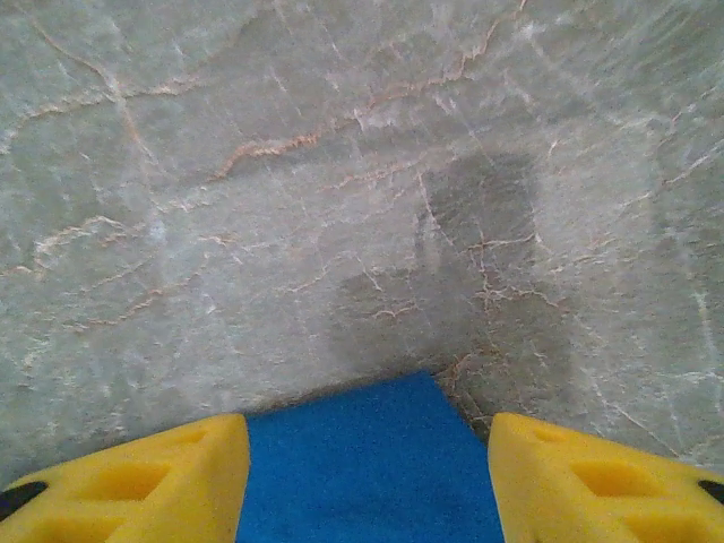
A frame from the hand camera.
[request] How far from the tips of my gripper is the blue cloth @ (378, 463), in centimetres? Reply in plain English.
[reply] The blue cloth sits 4.3 cm from the gripper's fingertips.
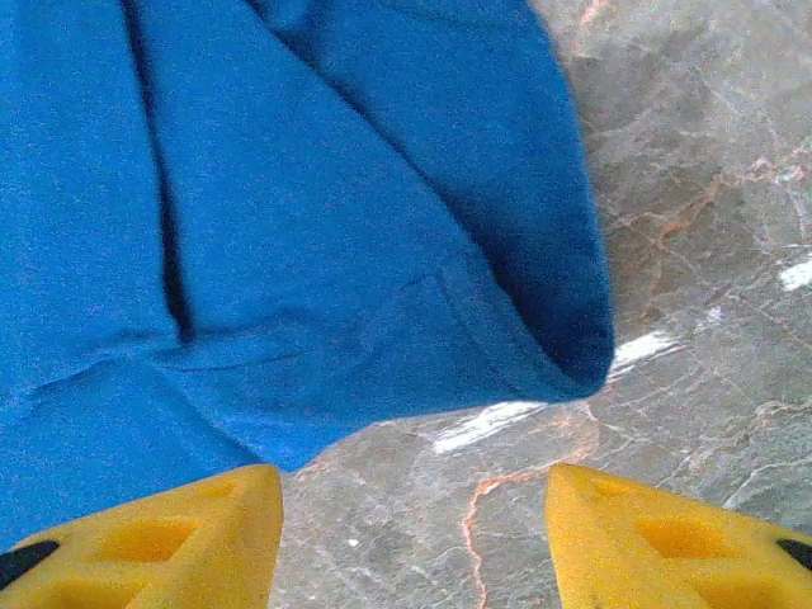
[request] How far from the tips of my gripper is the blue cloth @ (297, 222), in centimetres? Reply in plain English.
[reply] The blue cloth sits 8.7 cm from the gripper's fingertips.
